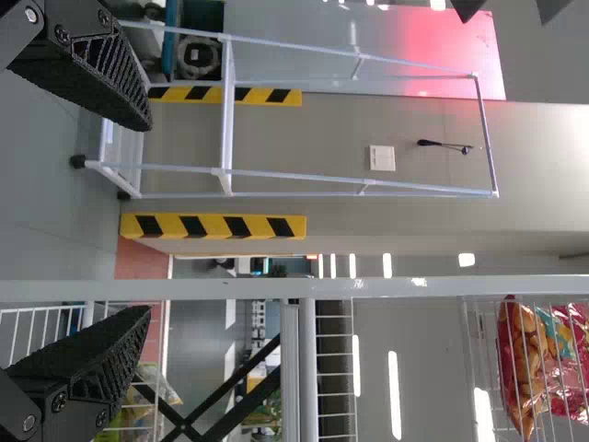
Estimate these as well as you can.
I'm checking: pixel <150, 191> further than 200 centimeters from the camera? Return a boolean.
False
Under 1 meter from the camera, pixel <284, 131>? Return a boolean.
False
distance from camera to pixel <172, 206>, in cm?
About 155.5 centimeters from the camera.
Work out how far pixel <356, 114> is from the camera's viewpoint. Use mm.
I'd say 1714 millimeters.
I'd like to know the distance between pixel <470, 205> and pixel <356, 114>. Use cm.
It's about 67.8 centimeters.
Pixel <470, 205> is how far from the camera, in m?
It's about 1.658 meters away.
